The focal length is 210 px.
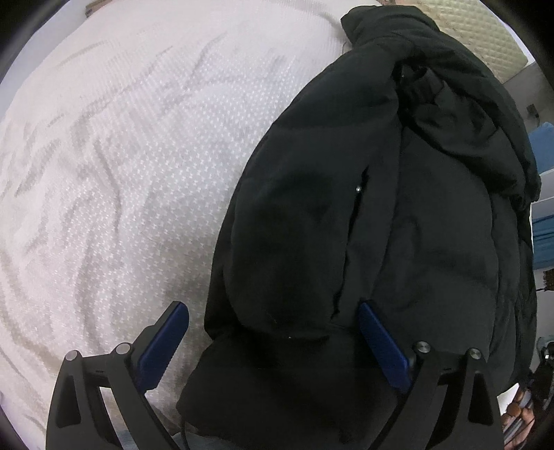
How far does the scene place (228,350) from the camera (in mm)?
102

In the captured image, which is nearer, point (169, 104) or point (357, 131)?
point (357, 131)

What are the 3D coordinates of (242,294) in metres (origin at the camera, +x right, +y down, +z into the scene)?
(-0.017, 0.027, 0.104)

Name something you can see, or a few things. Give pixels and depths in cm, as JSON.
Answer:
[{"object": "white textured bed", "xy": [121, 155], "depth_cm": 13.6}]

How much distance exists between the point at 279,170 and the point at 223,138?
81 mm

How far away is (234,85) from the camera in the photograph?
6.14 inches

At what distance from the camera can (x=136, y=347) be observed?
66 mm

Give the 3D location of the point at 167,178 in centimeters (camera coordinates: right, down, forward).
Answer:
(-8.1, -4.7, 14.2)

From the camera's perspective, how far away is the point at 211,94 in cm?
15.4

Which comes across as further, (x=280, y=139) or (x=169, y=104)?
(x=169, y=104)

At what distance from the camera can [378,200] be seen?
119mm

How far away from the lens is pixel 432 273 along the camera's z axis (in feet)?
0.385

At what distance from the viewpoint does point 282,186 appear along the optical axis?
0.327 ft

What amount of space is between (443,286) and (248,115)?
7.86 inches

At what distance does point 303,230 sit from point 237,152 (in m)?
0.090

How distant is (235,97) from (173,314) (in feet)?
0.571

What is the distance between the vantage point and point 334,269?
0.107 m

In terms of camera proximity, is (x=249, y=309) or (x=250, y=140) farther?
(x=250, y=140)
